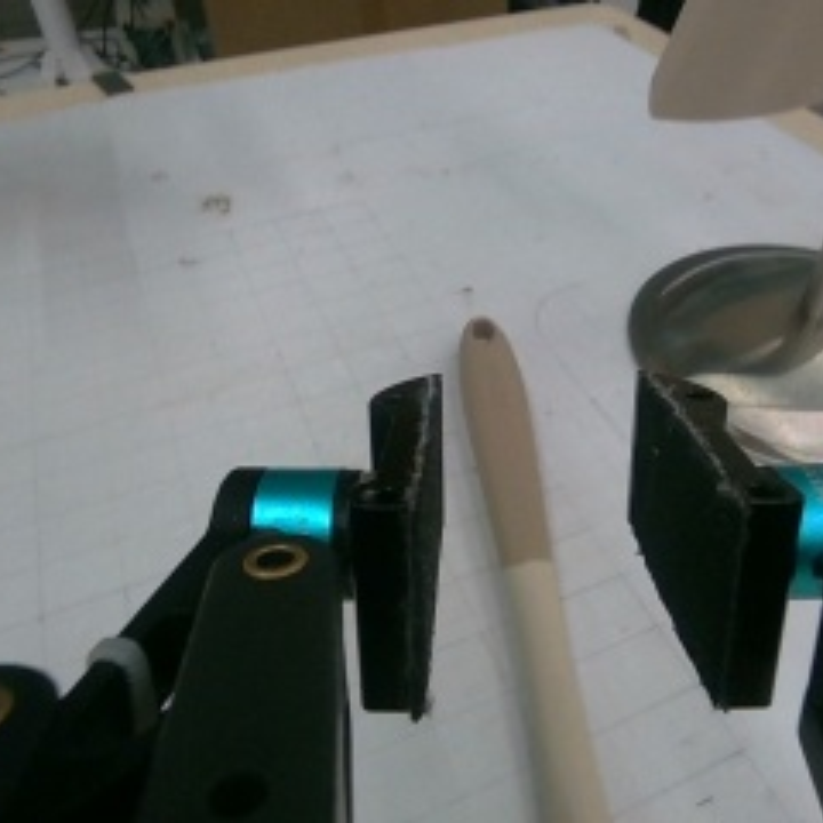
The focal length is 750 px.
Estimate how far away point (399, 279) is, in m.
0.344
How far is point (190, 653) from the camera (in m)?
0.057
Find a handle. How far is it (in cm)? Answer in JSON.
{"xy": [505, 464], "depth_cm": 23.9}
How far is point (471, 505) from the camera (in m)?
0.249
